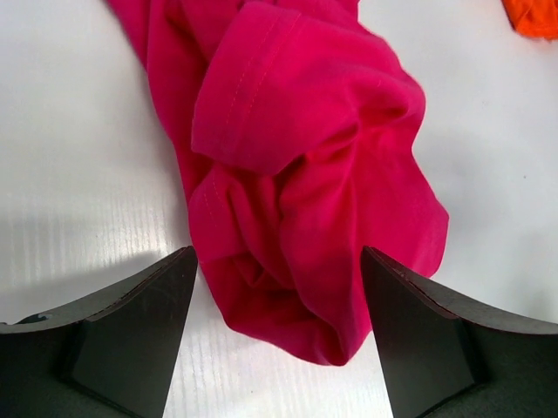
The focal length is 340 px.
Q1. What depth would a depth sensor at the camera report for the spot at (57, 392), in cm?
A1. 6.2cm

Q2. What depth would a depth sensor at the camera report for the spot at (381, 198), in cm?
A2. 17.4cm

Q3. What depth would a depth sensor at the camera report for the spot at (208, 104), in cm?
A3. 13.2cm

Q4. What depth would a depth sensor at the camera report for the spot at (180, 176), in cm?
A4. 17.9cm

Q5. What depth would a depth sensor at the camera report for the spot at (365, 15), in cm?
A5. 28.1cm

